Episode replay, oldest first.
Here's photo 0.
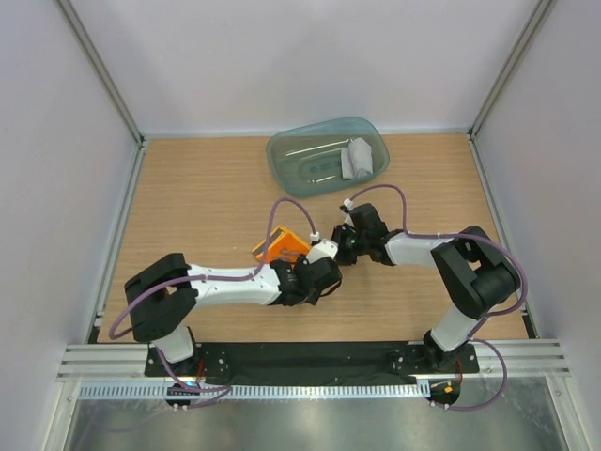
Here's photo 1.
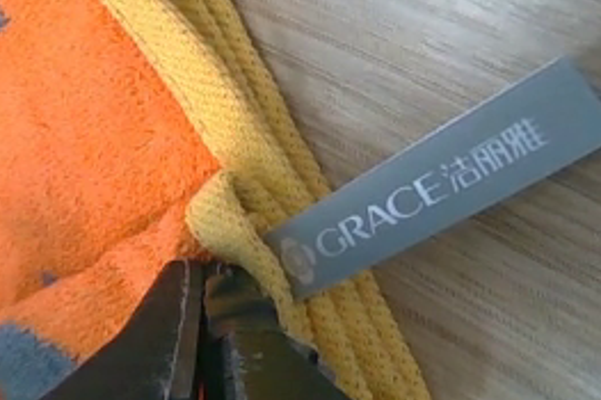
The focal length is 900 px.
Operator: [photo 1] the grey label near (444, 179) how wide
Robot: 12 mm, roughly.
